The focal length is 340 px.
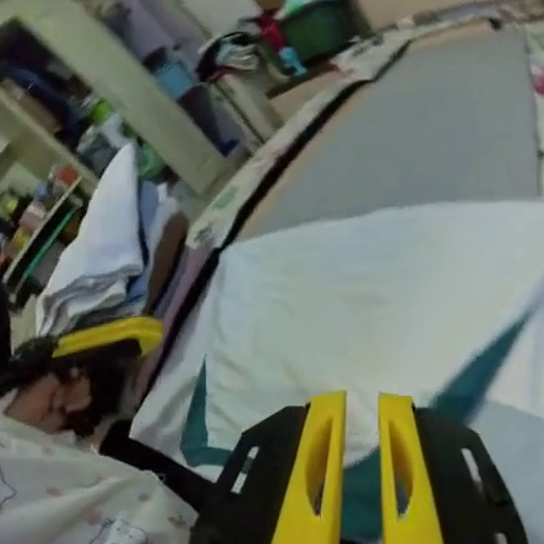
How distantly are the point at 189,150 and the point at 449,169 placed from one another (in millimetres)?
3253

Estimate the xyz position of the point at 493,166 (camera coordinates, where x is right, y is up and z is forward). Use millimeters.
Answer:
(326, 195, 485)

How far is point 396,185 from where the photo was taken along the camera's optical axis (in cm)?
59.3

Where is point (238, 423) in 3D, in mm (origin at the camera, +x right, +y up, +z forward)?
(-53, -200, 448)

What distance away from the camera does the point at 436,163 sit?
573mm

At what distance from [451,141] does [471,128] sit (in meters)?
0.06

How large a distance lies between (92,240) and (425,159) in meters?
0.66

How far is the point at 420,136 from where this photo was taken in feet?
2.24

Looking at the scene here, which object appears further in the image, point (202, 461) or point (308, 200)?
point (308, 200)

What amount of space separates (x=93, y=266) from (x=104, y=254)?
35mm

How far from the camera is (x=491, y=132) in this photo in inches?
22.02

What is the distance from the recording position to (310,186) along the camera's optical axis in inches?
31.80

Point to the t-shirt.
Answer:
(420,322)

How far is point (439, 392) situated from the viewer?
0.30 metres

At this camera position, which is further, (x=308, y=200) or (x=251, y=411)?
(x=308, y=200)

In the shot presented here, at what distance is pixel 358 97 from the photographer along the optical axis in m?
1.20

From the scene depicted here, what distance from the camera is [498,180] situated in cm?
45.3
